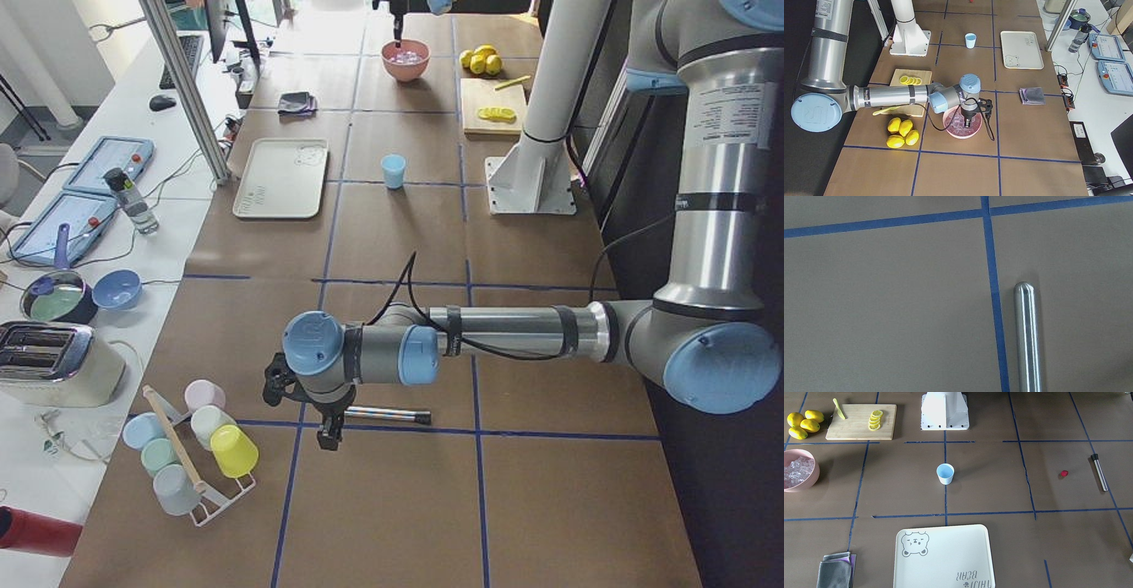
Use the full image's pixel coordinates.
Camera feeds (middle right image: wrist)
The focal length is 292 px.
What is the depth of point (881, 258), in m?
0.33
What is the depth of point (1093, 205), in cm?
34.4
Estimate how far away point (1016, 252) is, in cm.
33.9
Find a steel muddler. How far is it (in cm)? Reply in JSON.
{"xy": [1028, 346], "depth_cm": 33.1}
